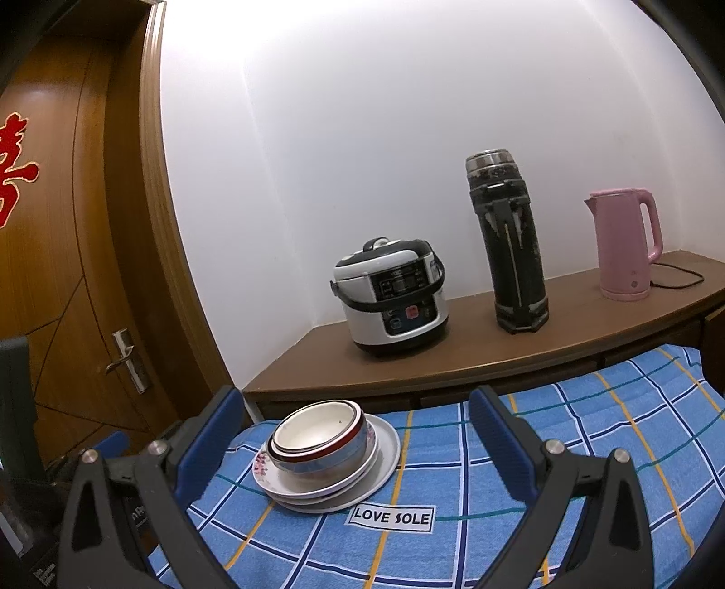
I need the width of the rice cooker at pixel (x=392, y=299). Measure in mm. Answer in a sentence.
In reality, the rice cooker at pixel (x=392, y=299) is 211 mm wide.
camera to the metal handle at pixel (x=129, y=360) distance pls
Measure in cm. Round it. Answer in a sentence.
The camera sees the metal handle at pixel (x=129, y=360) at a depth of 49 cm.
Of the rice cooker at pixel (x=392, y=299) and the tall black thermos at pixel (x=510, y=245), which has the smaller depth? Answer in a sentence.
Weighing the rice cooker at pixel (x=392, y=299) against the tall black thermos at pixel (x=510, y=245) for camera distance, the nearer is the tall black thermos.
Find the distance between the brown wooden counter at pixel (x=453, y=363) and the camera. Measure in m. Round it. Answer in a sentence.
The z-distance from the camera to the brown wooden counter at pixel (x=453, y=363) is 0.43 m.
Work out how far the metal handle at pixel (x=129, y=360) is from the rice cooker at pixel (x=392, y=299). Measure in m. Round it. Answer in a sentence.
A straight line from the metal handle at pixel (x=129, y=360) to the rice cooker at pixel (x=392, y=299) would be 0.61 m long.
